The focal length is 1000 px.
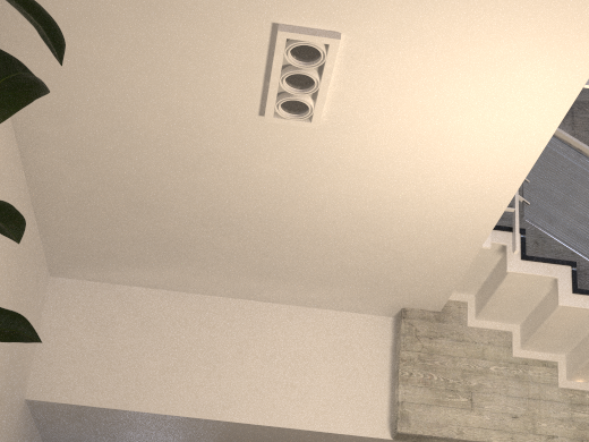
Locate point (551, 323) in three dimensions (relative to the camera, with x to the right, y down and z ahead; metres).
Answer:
(1.52, 0.61, 5.90)

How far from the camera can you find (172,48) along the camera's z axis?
4.25m

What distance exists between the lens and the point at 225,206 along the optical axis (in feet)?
17.7

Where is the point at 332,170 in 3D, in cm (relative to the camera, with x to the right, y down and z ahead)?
(19, -25, 499)

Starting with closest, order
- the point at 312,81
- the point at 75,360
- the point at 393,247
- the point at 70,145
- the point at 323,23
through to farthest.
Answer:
the point at 323,23
the point at 312,81
the point at 70,145
the point at 393,247
the point at 75,360

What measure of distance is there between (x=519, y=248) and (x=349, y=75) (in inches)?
72.0

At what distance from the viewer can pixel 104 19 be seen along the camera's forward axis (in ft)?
13.5

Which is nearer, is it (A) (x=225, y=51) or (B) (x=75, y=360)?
(A) (x=225, y=51)

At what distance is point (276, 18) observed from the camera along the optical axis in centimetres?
403

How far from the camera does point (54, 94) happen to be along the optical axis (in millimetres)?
4612

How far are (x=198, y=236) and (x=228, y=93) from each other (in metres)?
1.42

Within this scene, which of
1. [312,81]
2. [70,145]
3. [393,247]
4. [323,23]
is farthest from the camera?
[393,247]

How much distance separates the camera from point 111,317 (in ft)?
20.6

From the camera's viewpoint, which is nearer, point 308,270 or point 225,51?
point 225,51

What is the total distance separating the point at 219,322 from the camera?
6.36m

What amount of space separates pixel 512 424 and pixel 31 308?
2.98 meters

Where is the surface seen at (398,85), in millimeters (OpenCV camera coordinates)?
(444, -578, 4341)

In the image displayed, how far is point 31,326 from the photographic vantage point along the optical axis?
1.67 metres

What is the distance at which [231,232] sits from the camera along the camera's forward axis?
5.66 meters

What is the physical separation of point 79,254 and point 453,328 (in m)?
2.37

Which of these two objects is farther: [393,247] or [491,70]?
[393,247]

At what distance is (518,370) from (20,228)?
483cm

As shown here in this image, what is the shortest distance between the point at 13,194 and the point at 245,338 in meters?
1.90
